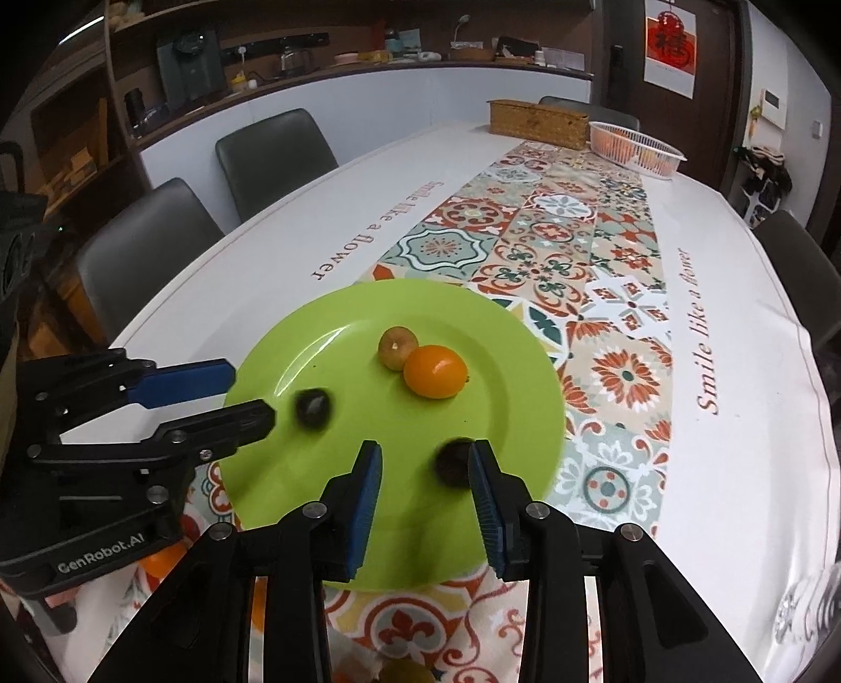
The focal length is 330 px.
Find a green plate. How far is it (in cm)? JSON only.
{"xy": [424, 534], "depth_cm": 14.2}
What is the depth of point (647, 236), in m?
0.330
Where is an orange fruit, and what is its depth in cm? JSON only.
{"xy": [433, 371], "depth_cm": 18.6}
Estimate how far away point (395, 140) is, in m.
1.288
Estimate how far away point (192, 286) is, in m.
0.332
